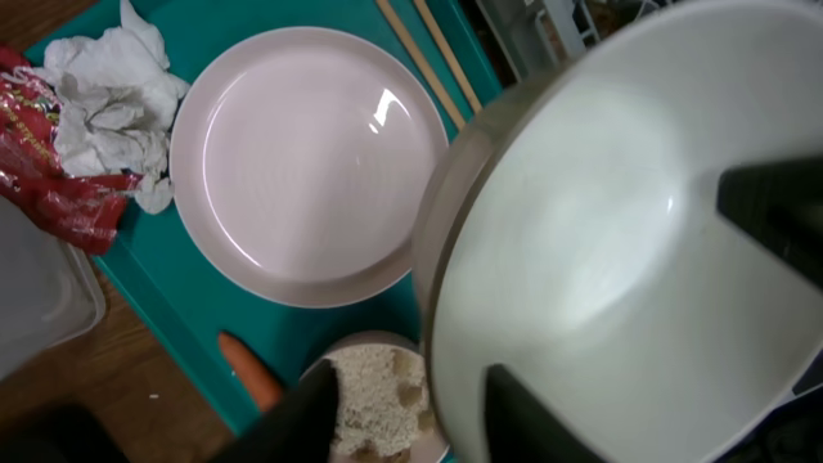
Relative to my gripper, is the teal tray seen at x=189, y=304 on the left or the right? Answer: left
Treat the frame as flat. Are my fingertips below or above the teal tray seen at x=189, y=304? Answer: below
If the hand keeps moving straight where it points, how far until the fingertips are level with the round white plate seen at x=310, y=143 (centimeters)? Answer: 21.8 cm
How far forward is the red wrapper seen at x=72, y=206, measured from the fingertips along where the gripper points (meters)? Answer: 0.171 m
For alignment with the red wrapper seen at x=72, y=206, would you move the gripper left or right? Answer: left
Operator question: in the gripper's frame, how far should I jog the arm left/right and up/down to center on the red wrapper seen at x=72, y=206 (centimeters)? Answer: 21.4 cm to the left, 2.8 cm down
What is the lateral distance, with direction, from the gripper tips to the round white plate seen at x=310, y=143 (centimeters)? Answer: 7.1 cm to the left
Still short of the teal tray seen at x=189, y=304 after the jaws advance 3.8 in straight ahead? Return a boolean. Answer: true
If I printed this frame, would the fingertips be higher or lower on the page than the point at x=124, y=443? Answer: higher
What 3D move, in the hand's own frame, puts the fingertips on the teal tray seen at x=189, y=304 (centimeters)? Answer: 16.8 cm to the left, 11.5 cm down, 18.7 cm forward
